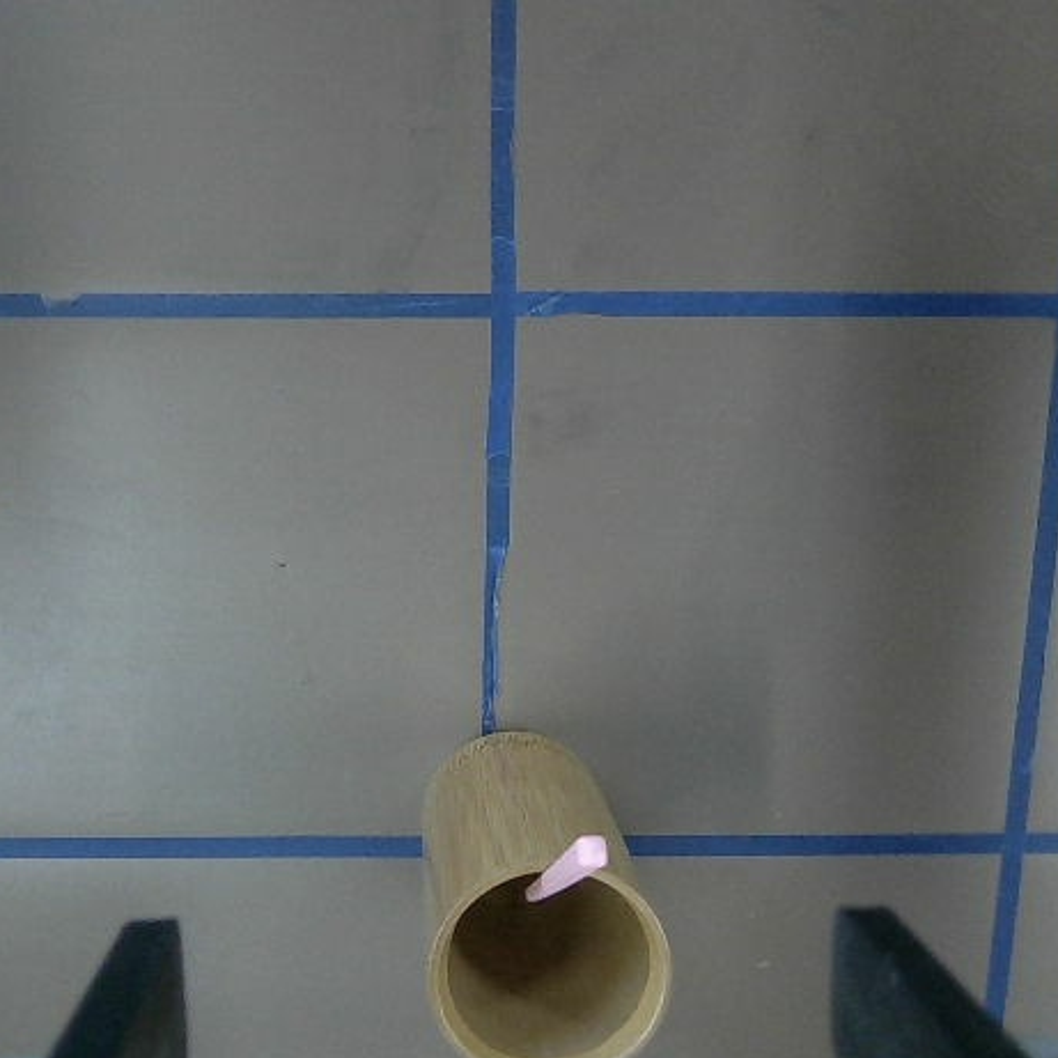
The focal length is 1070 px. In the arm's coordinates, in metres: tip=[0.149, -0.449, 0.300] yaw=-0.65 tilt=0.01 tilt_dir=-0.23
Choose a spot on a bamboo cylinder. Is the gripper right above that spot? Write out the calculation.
Bamboo cylinder: at (547, 992)
Where the gripper would land: (445, 610)
Error right in the image: about 0.034 m
Error up in the image: about -0.135 m
Image right, in the arm's axes = (cos(yaw), sin(yaw)) = (cos(-0.65), sin(-0.65)) = (0.796, -0.605)
Image up, in the arm's axes = (-sin(yaw), cos(yaw)) = (0.605, 0.796)
Move = error right * image right + error up * image up = 0.034 * (0.796, -0.605) + (-0.135) * (0.605, 0.796) = (-0.055, -0.128) m
New position = tip + move = (0.149, -0.449) + (-0.055, -0.128) = (0.094, -0.577) m
Length of the move = sqrt((-0.055)^2 + (-0.128)^2) = 0.139 m
Lined up (within 0.02 m)? 0.139 >= 0.02, so no
